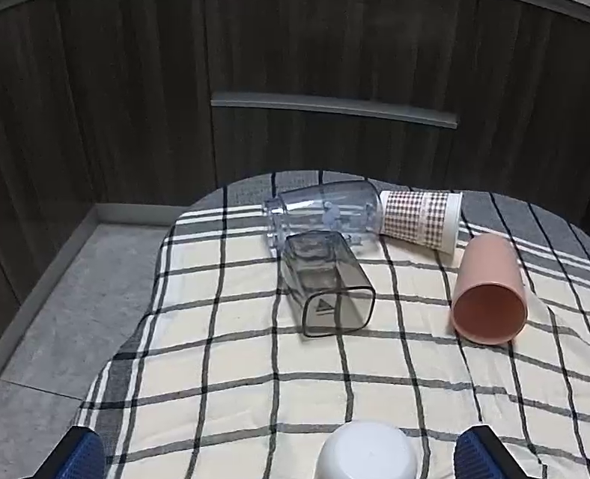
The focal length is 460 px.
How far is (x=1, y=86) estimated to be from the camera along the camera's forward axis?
799mm

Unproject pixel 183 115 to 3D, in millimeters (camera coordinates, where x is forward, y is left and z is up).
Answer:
(1109, 277, 317)

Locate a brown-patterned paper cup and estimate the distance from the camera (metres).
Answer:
[421, 220], 0.491 metres

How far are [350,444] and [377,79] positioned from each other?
901 mm

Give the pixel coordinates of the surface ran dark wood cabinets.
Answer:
(338,44)

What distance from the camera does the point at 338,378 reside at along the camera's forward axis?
37.7cm

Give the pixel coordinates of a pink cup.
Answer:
(489, 291)

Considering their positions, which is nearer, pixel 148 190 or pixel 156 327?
pixel 156 327

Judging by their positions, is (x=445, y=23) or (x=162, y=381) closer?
(x=162, y=381)

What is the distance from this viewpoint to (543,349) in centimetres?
40.8

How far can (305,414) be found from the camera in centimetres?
34.6

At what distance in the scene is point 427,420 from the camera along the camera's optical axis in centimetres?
34.4

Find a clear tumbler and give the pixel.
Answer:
(323, 216)

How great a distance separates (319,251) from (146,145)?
892 mm

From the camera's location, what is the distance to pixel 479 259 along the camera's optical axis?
0.42 m

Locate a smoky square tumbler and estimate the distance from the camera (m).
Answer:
(328,287), 0.386 m

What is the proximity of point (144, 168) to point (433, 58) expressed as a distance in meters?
0.80

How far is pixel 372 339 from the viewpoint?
0.41 metres

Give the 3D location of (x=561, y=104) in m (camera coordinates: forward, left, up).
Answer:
(0.938, -0.635, 0.343)

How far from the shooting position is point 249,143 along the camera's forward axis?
113.7 centimetres

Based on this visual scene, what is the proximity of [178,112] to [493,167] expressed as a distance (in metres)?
0.80

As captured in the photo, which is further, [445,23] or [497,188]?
[497,188]
